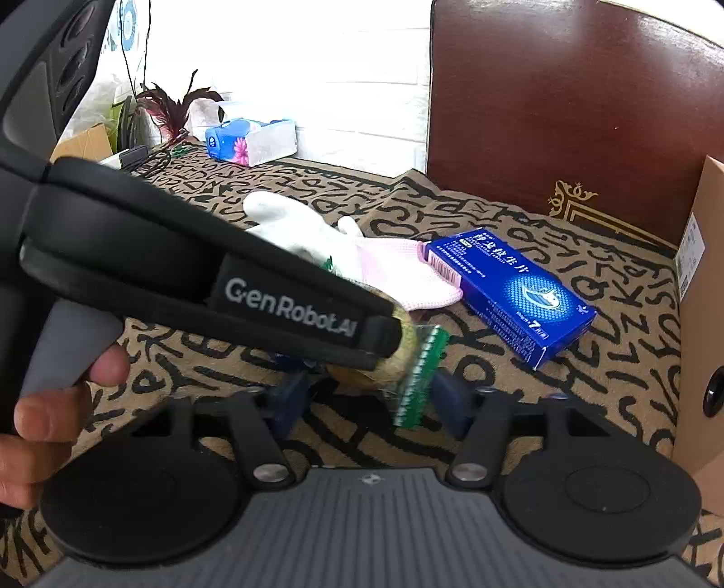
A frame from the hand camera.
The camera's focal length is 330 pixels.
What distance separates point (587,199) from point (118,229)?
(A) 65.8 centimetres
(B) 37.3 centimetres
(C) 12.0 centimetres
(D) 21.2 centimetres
B
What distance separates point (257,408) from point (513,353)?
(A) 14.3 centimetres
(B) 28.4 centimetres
A
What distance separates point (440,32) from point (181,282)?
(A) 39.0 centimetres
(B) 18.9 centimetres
A
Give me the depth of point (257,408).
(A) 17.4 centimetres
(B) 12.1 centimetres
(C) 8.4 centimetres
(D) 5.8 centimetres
C
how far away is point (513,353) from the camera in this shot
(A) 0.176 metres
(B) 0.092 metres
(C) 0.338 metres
A
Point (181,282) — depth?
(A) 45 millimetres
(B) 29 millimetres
A
